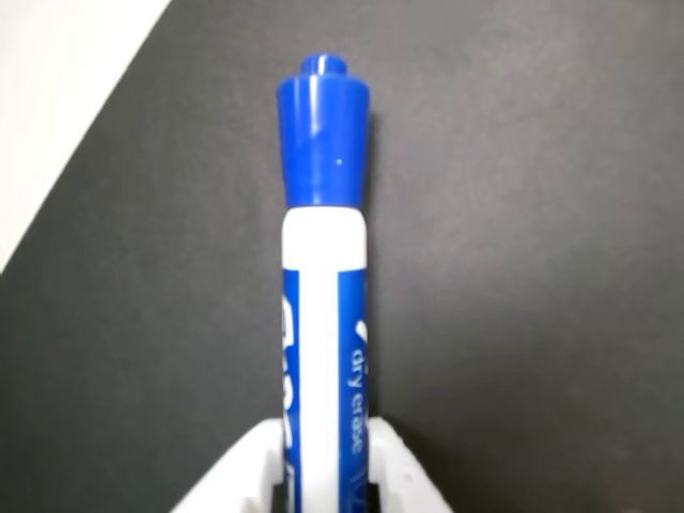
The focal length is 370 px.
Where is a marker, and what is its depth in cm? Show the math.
Location: (324, 102)
Edge pixels: (283, 283), (364, 283)
Apparent size = 364 - 283 = 81 px
Actual size: about 1.5 cm
Depth = focal length * actual size / apparent size = 370 * 1.5 / 81 = 6.9 cm
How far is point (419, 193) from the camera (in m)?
0.075
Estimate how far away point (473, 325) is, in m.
0.074
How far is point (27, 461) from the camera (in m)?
0.128
